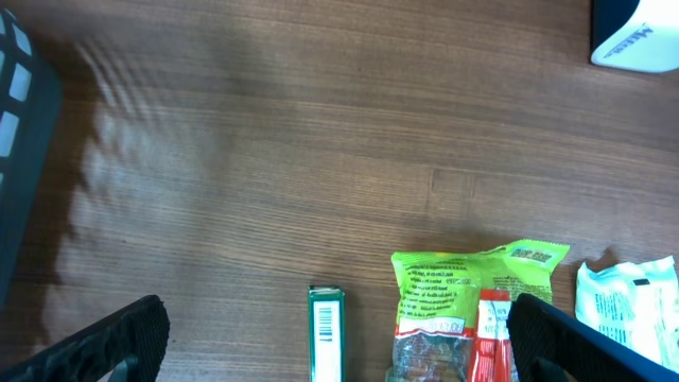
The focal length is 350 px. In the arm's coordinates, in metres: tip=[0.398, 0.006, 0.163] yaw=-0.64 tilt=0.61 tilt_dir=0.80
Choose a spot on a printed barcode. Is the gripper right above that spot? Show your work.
Printed barcode: at (326, 311)
Going straight down, the gripper lands at: (317, 267)
Offset right in the image ~ 0.006 m
Offset up in the image ~ -0.027 m
Image right, in the arm's axes = (cos(yaw), sin(yaw)) = (cos(-0.64), sin(-0.64)) = (0.802, -0.597)
Image up, in the arm's axes = (-sin(yaw), cos(yaw)) = (0.597, 0.802)
Move = offset right * image right + offset up * image up = 0.006 * (0.802, -0.597) + (-0.027) * (0.597, 0.802) = (-0.011, -0.025) m
New position = tip + move = (0.398, 0.006) + (-0.011, -0.025) = (0.387, -0.019) m
Distance to move = sqrt((-0.011)**2 + (-0.025)**2) = 0.027 m
Lined up (within 0.02 m)? 0.027 >= 0.02, so no
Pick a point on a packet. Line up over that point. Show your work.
Packet: at (460, 288)
Going straight down, the gripper lands at: (317, 267)
Offset right in the image ~ 0.100 m
Offset up in the image ~ -0.012 m
Image right, in the arm's axes = (cos(yaw), sin(yaw)) = (cos(-0.64), sin(-0.64)) = (0.802, -0.597)
Image up, in the arm's axes = (-sin(yaw), cos(yaw)) = (0.597, 0.802)
Move = offset right * image right + offset up * image up = 0.100 * (0.802, -0.597) + (-0.012) * (0.597, 0.802) = (0.073, -0.069) m
New position = tip + move = (0.398, 0.006) + (0.073, -0.069) = (0.471, -0.063) m
Distance to move = sqrt(0.073**2 + (-0.069)**2) = 0.100 m
Lined up to begin with (within 0.02 m)? 0.100 >= 0.02, so no
